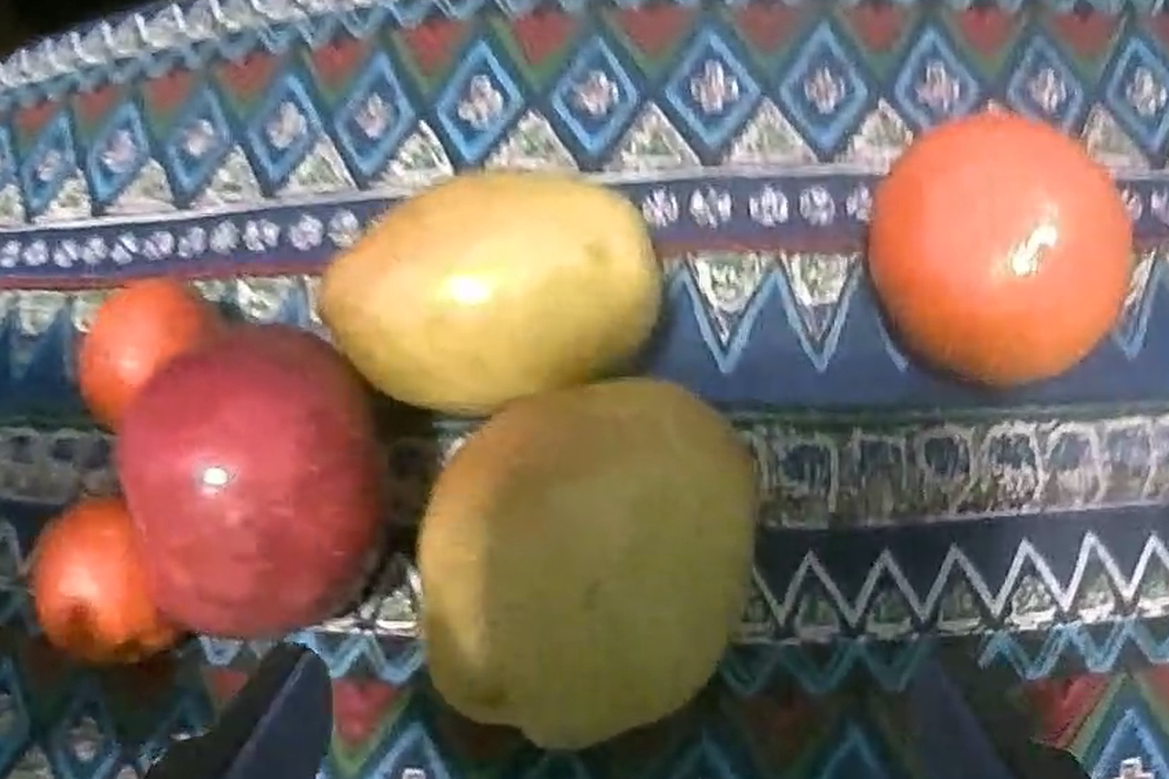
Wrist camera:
If y grows downward from the top of the photo, does the apple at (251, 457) have a smaller y than the orange at (1000, 240)?
(A) no (B) yes
A

If this photo were printed across a two-page spread, which page would the apple be on, left or right?
(A) right (B) left
B

Would a person facing the camera see the apple to the right of the yellowish fruit at (587, 531)?
(A) yes (B) no
A

Using the usual image convention with the origin at the top-left corner, which has a greater row index: the orange at (1000, 240) or the apple?
(A) the apple (B) the orange
A

If sunlight bounced off a mirror at the yellowish fruit at (587, 531) and landed on the orange at (1000, 240), which way in the frame would the reflected light travel, left or right?
(A) left (B) right
B

If the orange at (1000, 240) were pushed sideways toward the image's nearest edge, would it go left or right?
(A) right (B) left
A

